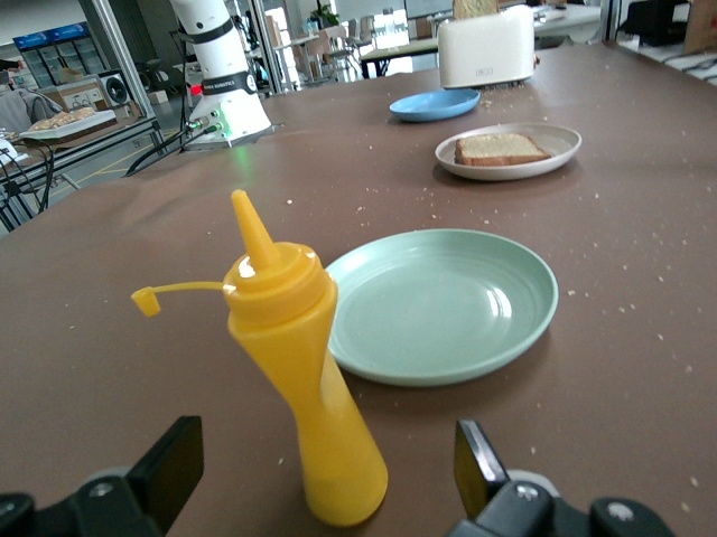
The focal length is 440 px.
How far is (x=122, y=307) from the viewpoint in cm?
46.2

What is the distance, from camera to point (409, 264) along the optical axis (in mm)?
419

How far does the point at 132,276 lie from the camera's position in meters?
0.52

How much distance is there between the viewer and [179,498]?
5.13 inches

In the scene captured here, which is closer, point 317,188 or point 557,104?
point 317,188

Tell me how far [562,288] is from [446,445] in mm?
182

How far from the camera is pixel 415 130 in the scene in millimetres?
875

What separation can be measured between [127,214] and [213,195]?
0.486 ft

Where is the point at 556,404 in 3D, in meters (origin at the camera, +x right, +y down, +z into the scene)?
(0.119, 0.082, 0.264)

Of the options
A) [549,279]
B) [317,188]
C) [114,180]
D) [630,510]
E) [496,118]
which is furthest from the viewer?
[114,180]

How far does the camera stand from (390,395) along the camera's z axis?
0.962 ft

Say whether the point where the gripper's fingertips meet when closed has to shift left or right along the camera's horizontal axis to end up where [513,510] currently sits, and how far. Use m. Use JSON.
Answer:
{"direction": "right", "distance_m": 0.045}

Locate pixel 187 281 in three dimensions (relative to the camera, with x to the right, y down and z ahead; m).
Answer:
(-0.196, 0.012, 0.487)

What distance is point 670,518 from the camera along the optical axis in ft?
0.66

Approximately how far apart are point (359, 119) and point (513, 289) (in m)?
0.80

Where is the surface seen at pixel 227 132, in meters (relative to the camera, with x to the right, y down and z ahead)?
(-0.323, -0.334, 1.045)

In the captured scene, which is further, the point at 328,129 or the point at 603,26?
the point at 603,26

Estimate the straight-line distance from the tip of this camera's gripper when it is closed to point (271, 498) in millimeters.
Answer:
114

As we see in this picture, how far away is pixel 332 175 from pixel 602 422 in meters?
0.56

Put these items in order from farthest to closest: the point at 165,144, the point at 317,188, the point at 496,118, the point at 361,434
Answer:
the point at 165,144 → the point at 496,118 → the point at 317,188 → the point at 361,434

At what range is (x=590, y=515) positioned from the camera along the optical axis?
0.315 ft

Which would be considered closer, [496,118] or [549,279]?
[549,279]

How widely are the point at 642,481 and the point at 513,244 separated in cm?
20.8

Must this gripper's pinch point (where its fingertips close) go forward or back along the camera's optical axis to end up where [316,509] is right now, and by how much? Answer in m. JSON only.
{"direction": "forward", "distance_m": 0.059}

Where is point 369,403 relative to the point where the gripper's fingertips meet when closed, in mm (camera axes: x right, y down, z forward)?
(16, 30, 127)

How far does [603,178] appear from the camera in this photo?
527 mm

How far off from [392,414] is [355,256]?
0.18 m
